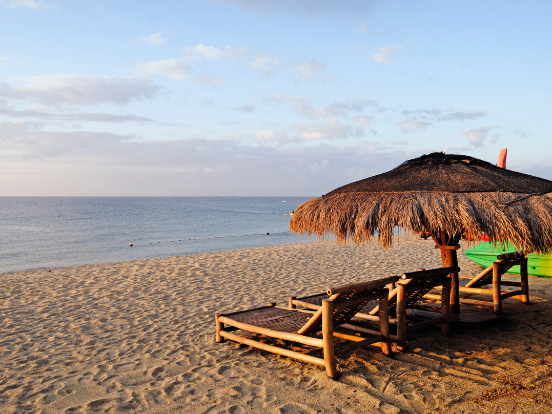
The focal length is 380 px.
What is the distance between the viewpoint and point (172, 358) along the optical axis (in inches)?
159

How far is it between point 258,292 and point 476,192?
15.5 ft

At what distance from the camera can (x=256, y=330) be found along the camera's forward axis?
13.0ft

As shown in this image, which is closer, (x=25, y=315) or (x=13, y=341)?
(x=13, y=341)

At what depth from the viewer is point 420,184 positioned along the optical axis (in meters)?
3.74

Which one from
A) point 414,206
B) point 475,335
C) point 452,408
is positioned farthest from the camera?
point 475,335

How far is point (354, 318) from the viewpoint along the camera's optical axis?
4.45 meters

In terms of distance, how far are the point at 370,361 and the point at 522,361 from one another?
1.45 meters

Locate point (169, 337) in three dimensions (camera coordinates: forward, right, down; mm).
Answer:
(4737, -1337, 1651)

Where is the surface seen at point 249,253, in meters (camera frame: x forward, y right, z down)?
(13.81, -0.96, 1.71)

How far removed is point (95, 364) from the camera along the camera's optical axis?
3948mm

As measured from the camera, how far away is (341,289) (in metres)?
3.29

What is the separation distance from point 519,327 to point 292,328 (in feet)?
9.46

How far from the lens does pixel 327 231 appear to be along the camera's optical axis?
13.4ft

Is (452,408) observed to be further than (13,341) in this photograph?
No

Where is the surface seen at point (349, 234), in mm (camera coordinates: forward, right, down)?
(3875, 755, 284)

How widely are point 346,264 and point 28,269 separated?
1286 centimetres

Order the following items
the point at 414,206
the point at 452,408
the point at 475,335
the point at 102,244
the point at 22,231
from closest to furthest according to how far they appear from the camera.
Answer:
1. the point at 452,408
2. the point at 414,206
3. the point at 475,335
4. the point at 102,244
5. the point at 22,231

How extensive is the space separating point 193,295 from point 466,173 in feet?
17.0

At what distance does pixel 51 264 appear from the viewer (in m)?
16.4

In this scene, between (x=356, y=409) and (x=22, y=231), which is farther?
(x=22, y=231)

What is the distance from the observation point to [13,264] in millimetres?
16586

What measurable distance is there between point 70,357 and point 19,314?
2680mm
